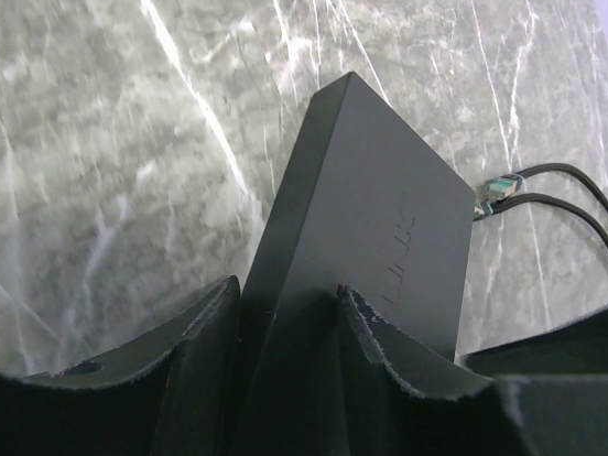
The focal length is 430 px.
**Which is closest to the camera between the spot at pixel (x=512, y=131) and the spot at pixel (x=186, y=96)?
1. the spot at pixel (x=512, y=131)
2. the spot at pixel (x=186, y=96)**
2

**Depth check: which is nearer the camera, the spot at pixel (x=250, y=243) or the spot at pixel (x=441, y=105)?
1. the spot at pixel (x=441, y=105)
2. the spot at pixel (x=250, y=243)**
2

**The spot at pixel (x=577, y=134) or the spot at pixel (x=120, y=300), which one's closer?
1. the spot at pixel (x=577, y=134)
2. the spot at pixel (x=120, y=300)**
2

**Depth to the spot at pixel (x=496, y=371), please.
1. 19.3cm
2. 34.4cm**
1

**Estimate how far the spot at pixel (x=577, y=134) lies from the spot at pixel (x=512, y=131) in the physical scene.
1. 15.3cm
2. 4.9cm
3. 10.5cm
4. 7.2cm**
1

